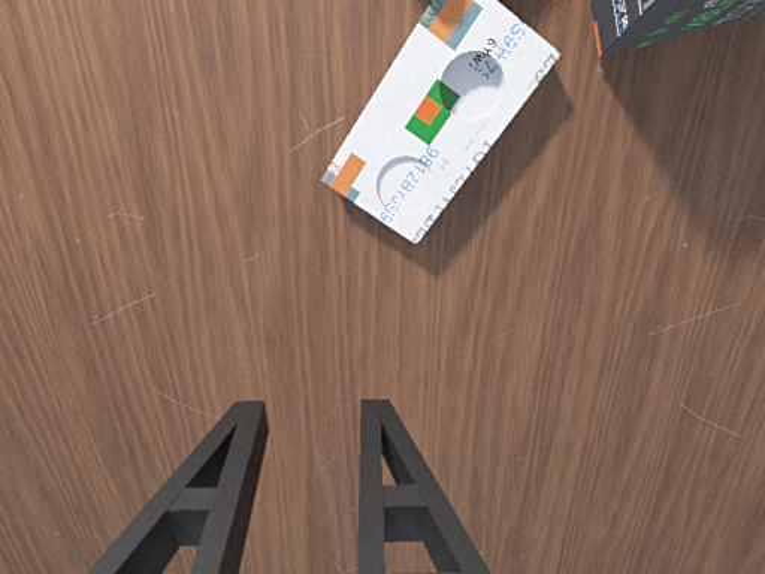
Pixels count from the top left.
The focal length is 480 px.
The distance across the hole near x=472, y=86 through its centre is 3.2 centimetres.
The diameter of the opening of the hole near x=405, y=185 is 3.2 centimetres.
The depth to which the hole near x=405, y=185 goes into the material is 0.3 centimetres.
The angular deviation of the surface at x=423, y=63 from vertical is 90 degrees.
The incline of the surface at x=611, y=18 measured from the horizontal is 90 degrees.
